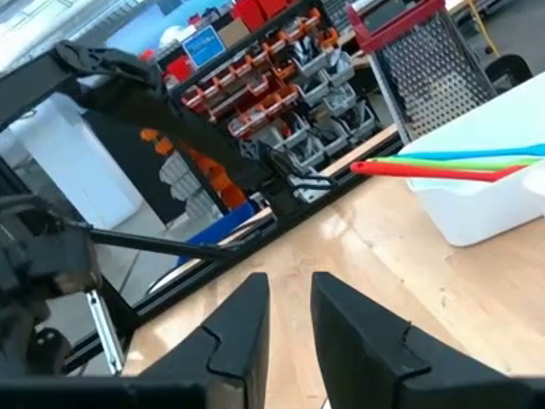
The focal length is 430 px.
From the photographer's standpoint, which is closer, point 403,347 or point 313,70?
point 403,347

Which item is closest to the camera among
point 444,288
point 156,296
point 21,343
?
point 21,343

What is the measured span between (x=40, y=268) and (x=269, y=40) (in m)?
2.149

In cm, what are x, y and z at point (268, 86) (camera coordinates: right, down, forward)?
(-2.6, -63.4, 231.8)

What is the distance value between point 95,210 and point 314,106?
3.019 m

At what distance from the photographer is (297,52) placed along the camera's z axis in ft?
7.351

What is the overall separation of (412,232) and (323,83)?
188.5 centimetres

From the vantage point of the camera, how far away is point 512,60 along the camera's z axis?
2.410 feet

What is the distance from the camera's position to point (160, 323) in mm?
727

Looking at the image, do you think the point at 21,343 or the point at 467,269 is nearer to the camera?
the point at 21,343

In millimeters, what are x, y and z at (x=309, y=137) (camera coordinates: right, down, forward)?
(197, -363, 2370)

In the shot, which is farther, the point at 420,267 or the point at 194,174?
the point at 194,174

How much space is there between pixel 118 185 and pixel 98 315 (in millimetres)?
3915

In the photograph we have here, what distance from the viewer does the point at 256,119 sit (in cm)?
233.3

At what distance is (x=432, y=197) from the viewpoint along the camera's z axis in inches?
17.03

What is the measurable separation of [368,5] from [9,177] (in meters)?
0.612

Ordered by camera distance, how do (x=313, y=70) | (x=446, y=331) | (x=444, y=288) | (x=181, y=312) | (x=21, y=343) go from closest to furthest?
1. (x=21, y=343)
2. (x=446, y=331)
3. (x=444, y=288)
4. (x=181, y=312)
5. (x=313, y=70)

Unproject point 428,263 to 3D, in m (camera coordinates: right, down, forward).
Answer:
(0.164, 0.062, 0.460)

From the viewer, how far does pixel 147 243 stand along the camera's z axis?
28.68 inches

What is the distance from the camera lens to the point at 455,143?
0.507 meters

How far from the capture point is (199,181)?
2.864 m

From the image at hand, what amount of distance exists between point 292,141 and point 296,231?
1.672m

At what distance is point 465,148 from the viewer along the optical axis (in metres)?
0.504
